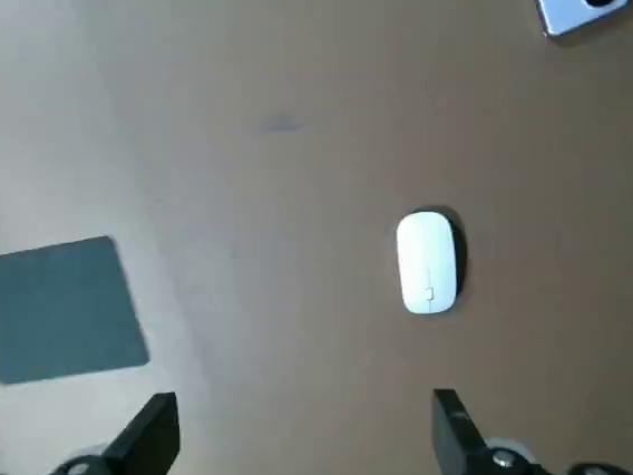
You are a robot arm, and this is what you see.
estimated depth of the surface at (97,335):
531 mm
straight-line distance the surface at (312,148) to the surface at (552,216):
263 mm
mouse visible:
true
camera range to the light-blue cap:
not visible
